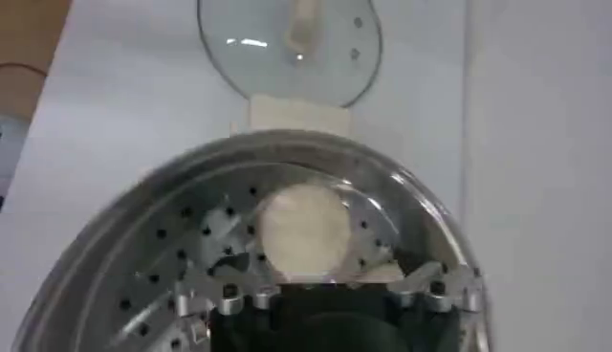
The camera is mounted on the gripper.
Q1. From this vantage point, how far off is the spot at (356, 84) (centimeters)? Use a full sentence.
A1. The spot at (356, 84) sits 49 centimeters from the camera.

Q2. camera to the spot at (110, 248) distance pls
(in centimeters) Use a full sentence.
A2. Measured from the camera, the spot at (110, 248) is 22 centimeters away.

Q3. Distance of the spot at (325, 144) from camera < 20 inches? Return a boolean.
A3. true

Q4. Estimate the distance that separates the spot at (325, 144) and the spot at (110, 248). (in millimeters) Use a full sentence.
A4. The segment joining the spot at (325, 144) and the spot at (110, 248) has a length of 166 millimeters.

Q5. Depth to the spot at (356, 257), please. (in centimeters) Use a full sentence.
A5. Along the camera's viewing axis, the spot at (356, 257) is 29 centimeters out.

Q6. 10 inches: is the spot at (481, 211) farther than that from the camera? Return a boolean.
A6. true

